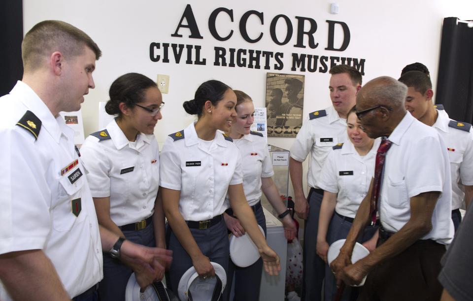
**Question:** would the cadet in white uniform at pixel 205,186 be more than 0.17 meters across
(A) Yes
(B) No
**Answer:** A

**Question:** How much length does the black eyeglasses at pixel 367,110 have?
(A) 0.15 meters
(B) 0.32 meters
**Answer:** A

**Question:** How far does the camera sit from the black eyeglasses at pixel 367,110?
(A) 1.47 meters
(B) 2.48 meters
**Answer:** A

